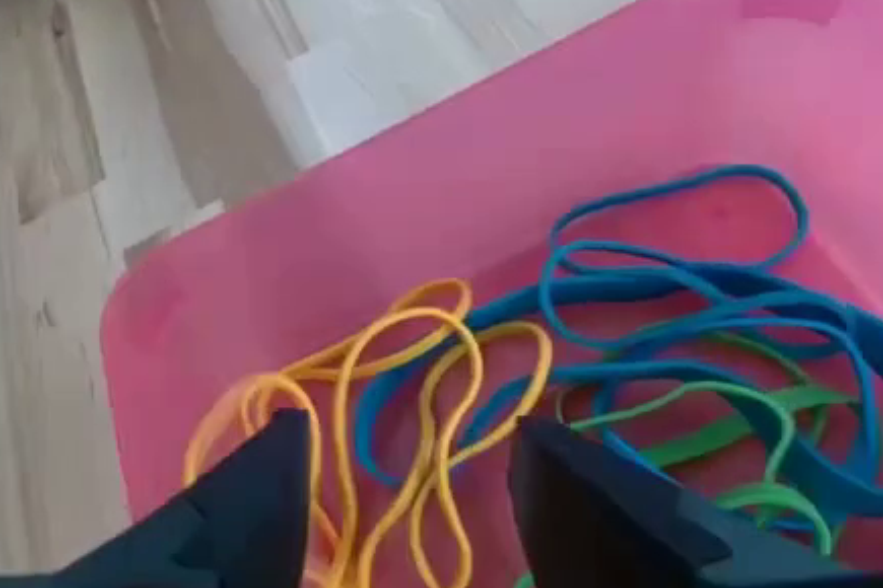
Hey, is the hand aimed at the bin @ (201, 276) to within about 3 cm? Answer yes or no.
no
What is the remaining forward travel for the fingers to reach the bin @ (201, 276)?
7.1 cm
